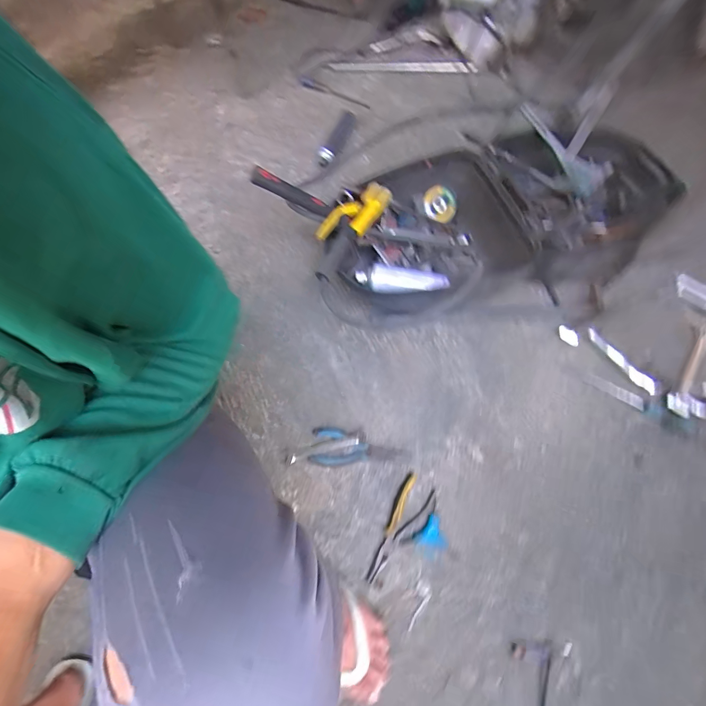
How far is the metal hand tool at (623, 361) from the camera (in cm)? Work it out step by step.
Edges: (587, 334), (659, 393)
Real span across the line of sight ≈ 18.7 cm
Apparent span = √((659 - 587)² + (393 - 334)²) = 93 px
Focal length ≈ 370 px
Distance = focal length × real span / apparent span = 370 × 18.7 / 93 = 74.4 cm
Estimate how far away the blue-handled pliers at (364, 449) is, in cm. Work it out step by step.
Edges: (307, 456), (408, 456)
Real span across the line of sight ≈ 19.6 cm
Apparent span = 408 - 307 = 101 px
Distance = focal length × real span / apparent span = 370 × 19.6 / 101 = 71.8 cm
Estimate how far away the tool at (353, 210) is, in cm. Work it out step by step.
Edges: (318, 239), (390, 191)
Real span across the line of sight ≈ 18.2 cm
Apparent span = √((390 - 318)² + (239 - 191)²) = 87 px
Distance = focal length × real span / apparent span = 370 × 18.2 / 87 = 77.4 cm
